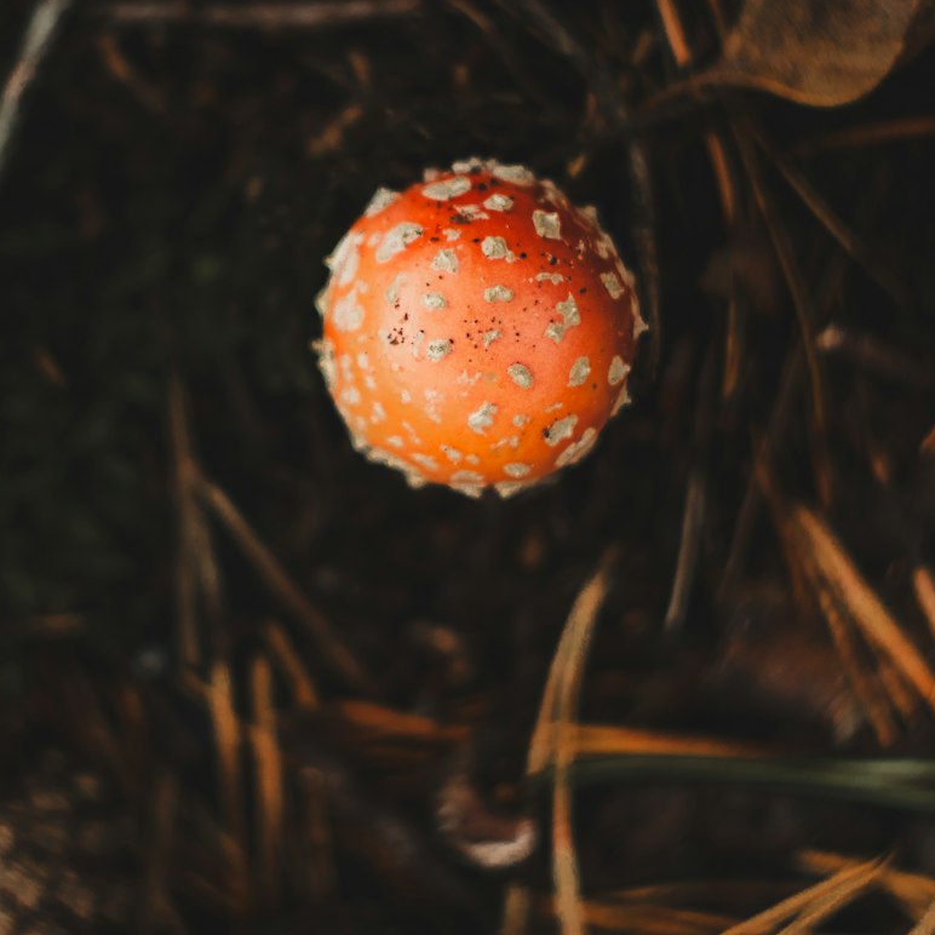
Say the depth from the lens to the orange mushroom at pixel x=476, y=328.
174 millimetres
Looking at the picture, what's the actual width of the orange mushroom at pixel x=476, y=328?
41 millimetres
